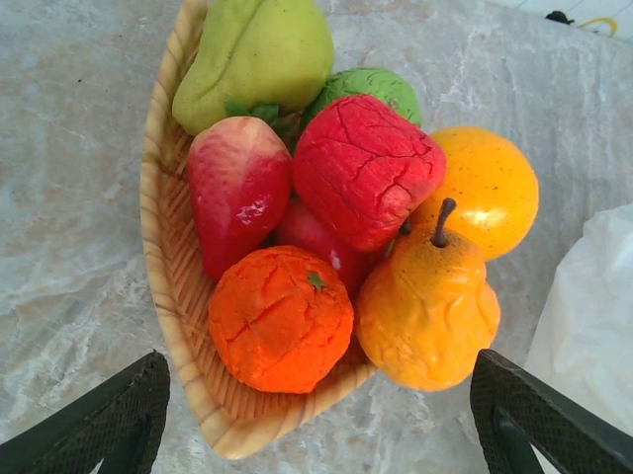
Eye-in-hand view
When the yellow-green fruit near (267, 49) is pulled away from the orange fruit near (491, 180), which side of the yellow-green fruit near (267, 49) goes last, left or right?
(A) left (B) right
(B)
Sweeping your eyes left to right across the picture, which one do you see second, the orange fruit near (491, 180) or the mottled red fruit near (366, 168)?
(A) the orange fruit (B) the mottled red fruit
(A)
